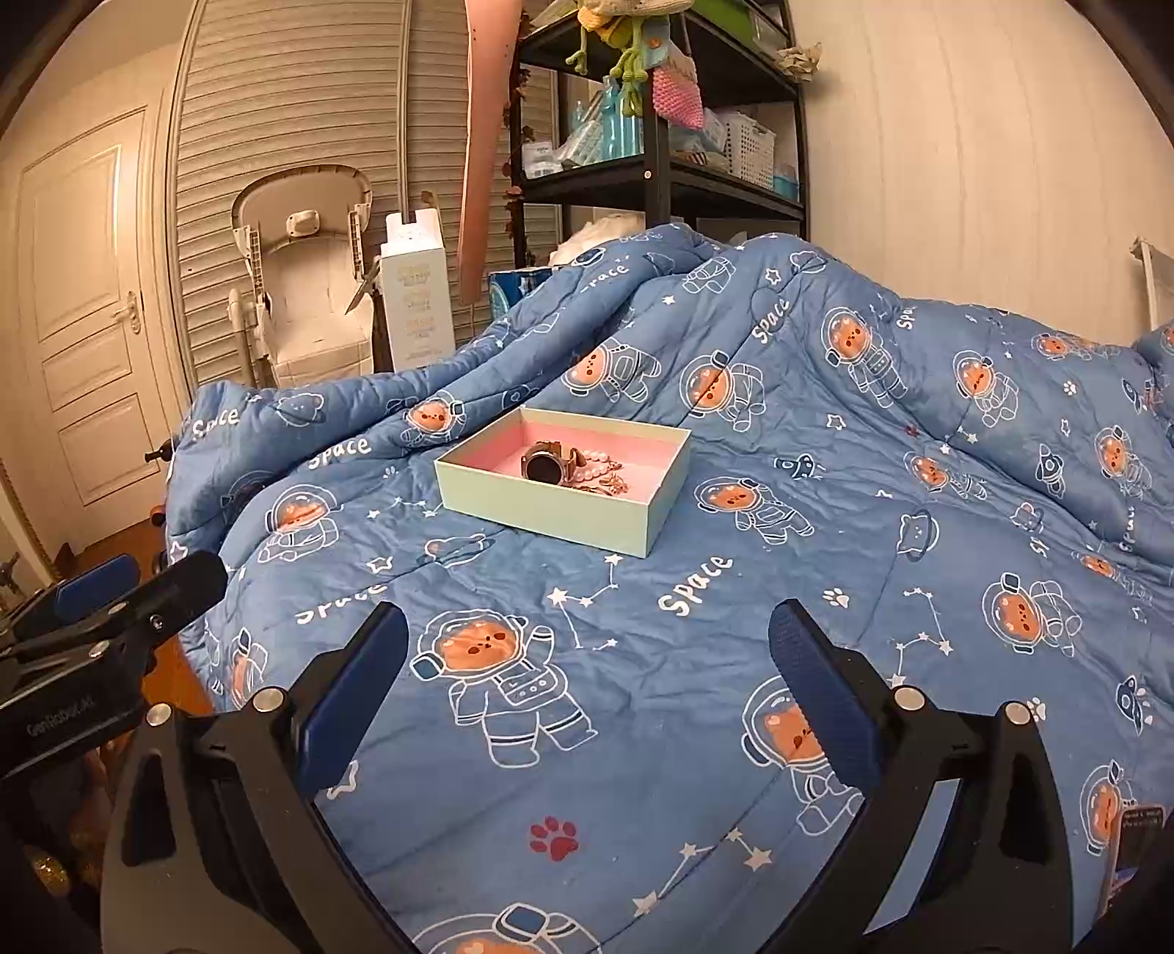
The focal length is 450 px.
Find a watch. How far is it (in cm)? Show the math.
Position in the image: (548, 465)
Edges: (522, 457), (576, 467)
Size in the image = √((576 − 522)² + (467 − 457)²) = 55 px
Physical size ≈ 5.2 cm
Distance = focal length × physical size ÷ size in the image = 450 × 5.2 ÷ 55 = 42.5 cm
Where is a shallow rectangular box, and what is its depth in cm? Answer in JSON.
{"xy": [478, 475], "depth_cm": 37.2}
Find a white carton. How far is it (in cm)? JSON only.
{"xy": [413, 266], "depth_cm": 66.0}
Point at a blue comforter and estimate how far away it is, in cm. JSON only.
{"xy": [955, 481], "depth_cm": 39.7}
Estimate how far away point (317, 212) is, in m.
1.066
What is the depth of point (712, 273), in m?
0.502
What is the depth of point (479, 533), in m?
0.373
